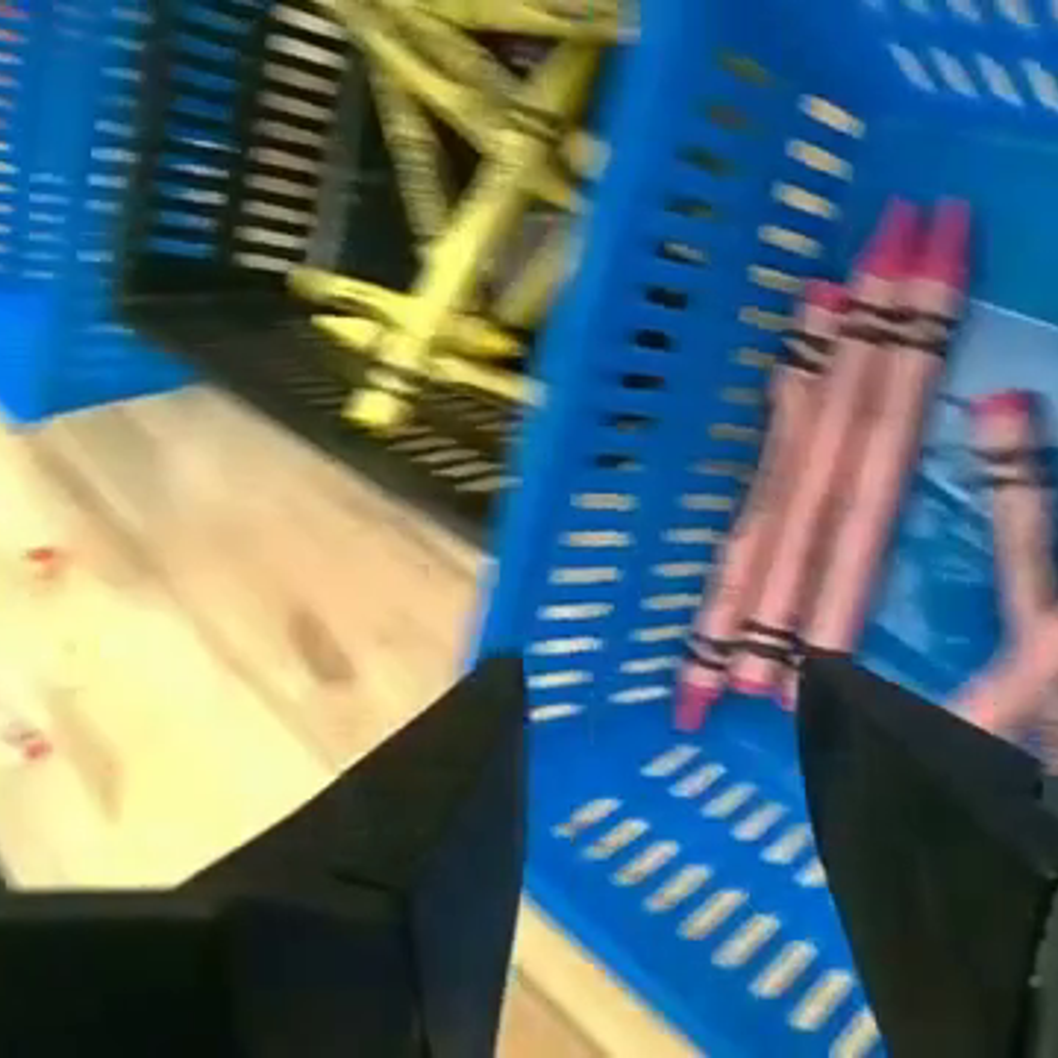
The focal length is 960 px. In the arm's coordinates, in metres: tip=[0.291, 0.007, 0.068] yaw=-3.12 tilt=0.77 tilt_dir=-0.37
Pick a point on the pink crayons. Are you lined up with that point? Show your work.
Pink crayons: pixel (836, 456)
Where the gripper would land, going straight down: (940, 607)
Offset right in the image ≈ -0.015 m
Offset up in the image ≈ 0.026 m
Image right, in the arm's axes = (cos(yaw), sin(yaw)) = (cos(-3.12), sin(-3.12)) = (-1.000, -0.022)
Image up, in the arm's axes = (-sin(yaw), cos(yaw)) = (0.022, -1.000)
Move = offset right · image right + offset up · image up = -0.015 · (-1.000, -0.022) + 0.026 · (0.022, -1.000) = (0.016, -0.026) m
Target = tip + move = (0.291, 0.007) + (0.016, -0.026) = (0.307, -0.019) m
Distance to move = √(0.016² + (-0.026)²) = 0.031 m
Lined up (within 0.02 m)? 0.031 ≥ 0.02, so no
